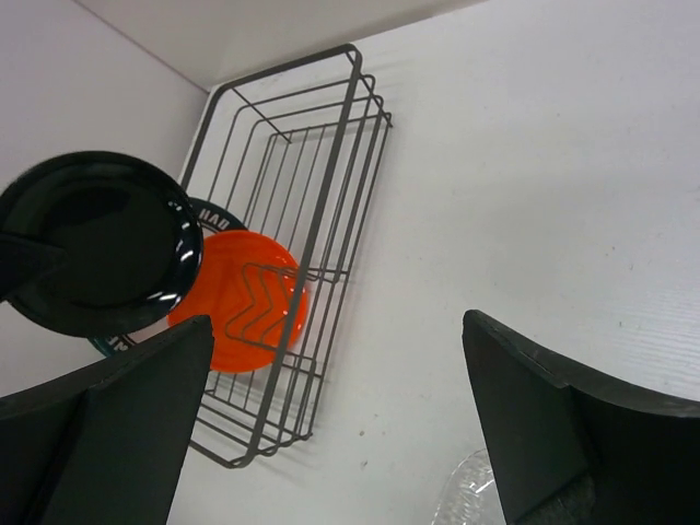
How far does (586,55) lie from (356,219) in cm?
27.6

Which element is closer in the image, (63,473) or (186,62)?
(63,473)

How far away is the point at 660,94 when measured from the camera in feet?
1.13

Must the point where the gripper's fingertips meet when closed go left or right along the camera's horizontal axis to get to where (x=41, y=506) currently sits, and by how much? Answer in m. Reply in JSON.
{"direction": "left", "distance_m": 0.044}

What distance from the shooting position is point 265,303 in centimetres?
46.2

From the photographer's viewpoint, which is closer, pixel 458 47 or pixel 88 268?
pixel 88 268

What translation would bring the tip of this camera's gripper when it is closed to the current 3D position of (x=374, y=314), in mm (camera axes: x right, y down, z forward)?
(28, 31, 294)

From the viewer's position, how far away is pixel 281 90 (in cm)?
67.8

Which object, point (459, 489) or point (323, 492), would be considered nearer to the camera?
point (459, 489)

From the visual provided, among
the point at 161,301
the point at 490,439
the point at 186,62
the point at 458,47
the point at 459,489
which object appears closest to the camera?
the point at 490,439

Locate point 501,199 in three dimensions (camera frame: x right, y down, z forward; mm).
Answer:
(138, -61, 399)

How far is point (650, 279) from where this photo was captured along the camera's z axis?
1.017 ft

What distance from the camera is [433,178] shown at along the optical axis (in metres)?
0.45

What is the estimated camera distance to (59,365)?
0.72 m

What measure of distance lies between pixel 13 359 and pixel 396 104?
2.265 feet

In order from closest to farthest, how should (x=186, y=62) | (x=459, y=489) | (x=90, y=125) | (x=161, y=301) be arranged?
(x=459, y=489), (x=161, y=301), (x=90, y=125), (x=186, y=62)

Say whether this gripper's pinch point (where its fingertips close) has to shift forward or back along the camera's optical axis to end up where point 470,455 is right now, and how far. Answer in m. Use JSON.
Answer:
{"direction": "forward", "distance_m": 0.197}

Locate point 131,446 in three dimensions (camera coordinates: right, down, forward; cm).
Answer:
(-4.8, 4.0, 9.4)

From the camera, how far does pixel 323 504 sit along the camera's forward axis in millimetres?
412

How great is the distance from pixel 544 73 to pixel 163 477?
0.45 metres

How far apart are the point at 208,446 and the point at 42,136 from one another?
0.54 m

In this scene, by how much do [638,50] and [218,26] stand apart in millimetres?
575

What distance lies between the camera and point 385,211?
0.48 metres

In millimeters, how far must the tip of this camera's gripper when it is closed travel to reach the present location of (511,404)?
65

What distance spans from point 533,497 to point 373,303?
358 mm

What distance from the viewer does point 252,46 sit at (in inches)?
27.27

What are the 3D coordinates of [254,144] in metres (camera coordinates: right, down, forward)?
(-0.153, -0.189, 0.677)
